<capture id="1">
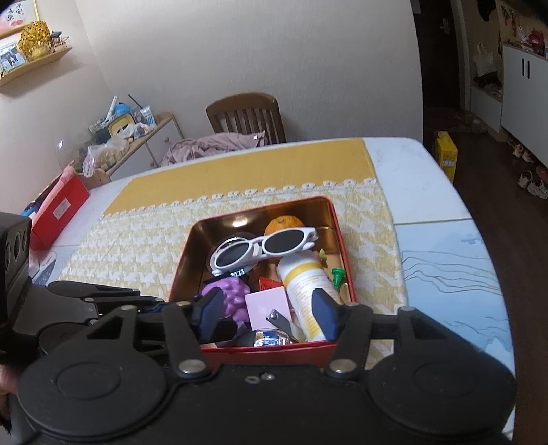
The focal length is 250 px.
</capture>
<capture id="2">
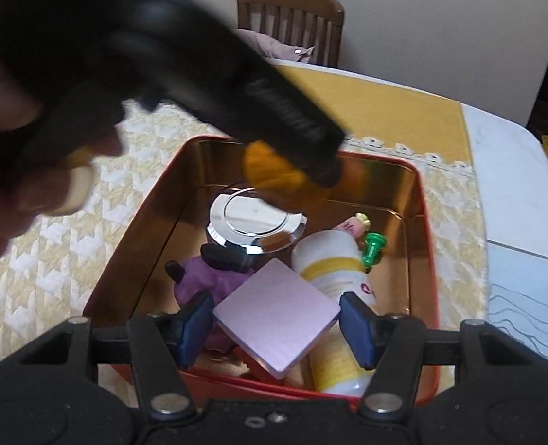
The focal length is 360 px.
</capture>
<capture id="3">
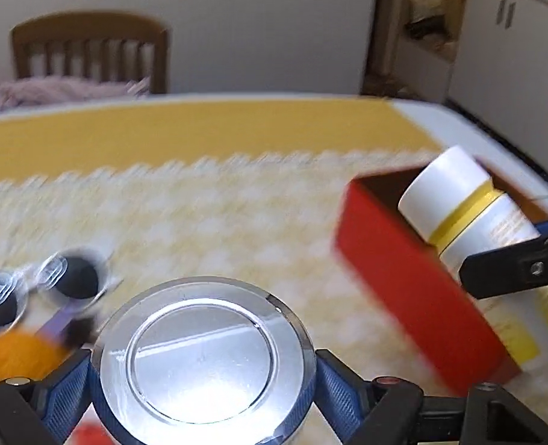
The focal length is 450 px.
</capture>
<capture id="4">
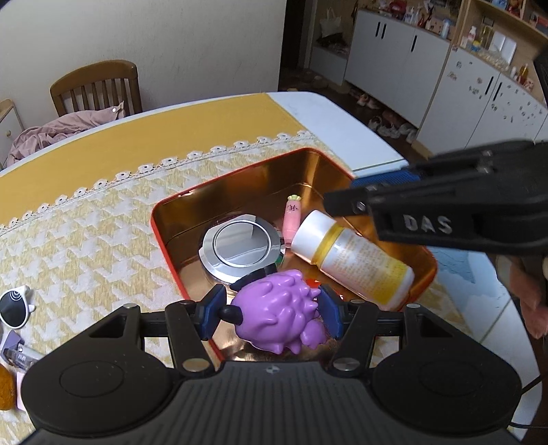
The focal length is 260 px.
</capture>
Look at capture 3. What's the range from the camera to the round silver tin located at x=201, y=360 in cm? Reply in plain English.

Estimated at 13.5 cm.

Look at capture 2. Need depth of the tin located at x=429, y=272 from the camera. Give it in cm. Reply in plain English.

It's about 19.7 cm away.

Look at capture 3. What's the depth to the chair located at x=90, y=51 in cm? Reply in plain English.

It's 106.6 cm away.

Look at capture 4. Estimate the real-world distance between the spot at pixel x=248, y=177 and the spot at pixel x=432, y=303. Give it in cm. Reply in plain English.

My estimate is 23.5 cm.

